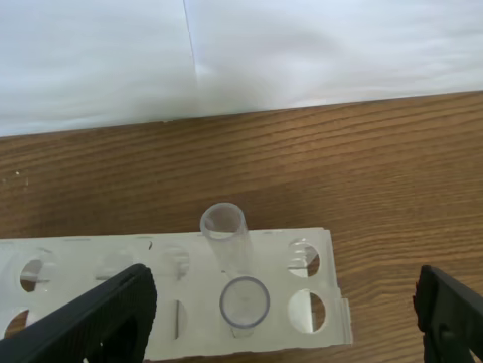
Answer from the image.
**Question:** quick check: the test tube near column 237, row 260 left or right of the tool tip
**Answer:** Left

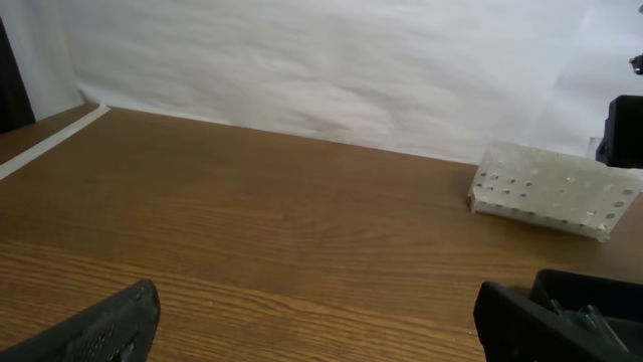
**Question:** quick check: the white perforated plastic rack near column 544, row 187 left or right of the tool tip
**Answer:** Right

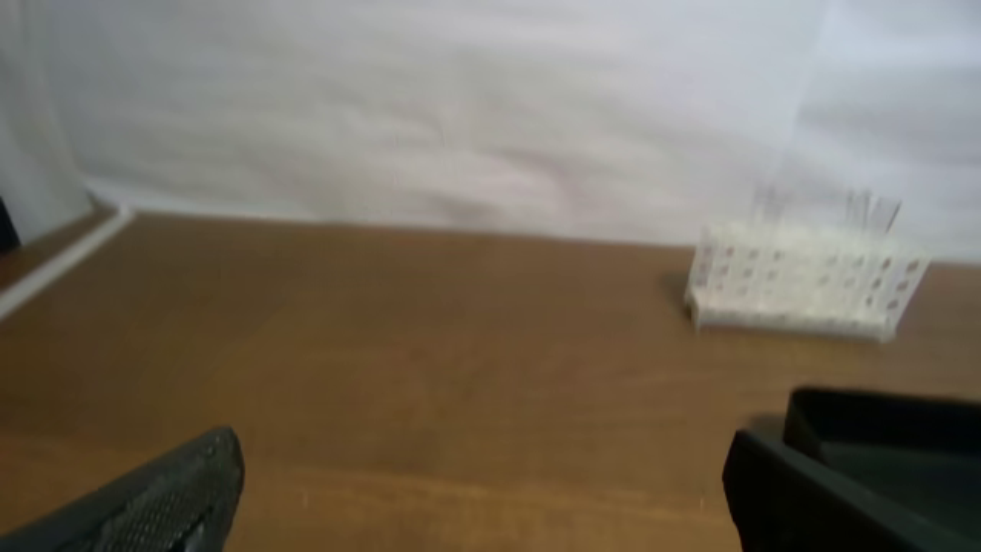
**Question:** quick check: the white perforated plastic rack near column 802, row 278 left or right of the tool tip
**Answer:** Right

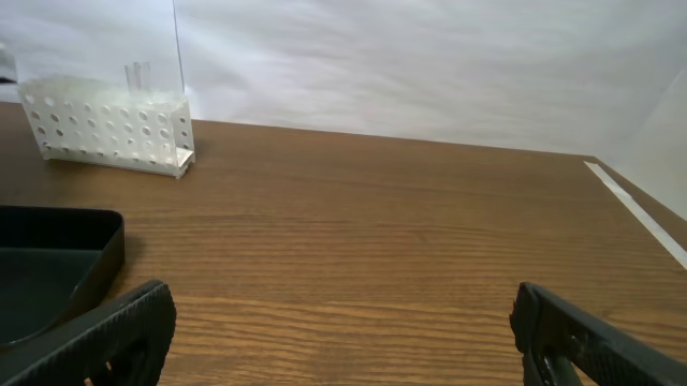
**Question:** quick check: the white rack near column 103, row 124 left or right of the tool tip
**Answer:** Left

